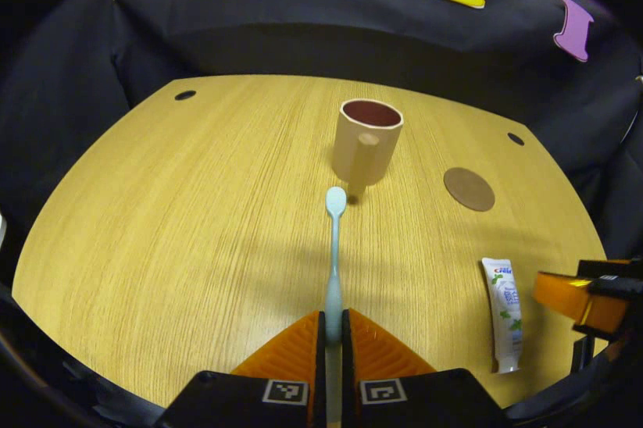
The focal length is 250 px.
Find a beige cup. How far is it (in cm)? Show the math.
Pixel: (377, 120)
Endpoints: (334, 142), (392, 152)
Span in pixels = sqrt((392 - 334)^2 + (152 - 142)^2) = 59 px
Actual span ≈ 6.9 cm
Distance from the camera = focal length * actual span / span in pixels = 250 * 6.9 / 59 = 29.2 cm
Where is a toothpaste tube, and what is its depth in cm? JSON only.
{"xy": [505, 309], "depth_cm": 19.5}
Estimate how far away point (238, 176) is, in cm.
30.3
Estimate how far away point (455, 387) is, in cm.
5.7
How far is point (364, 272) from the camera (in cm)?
23.9
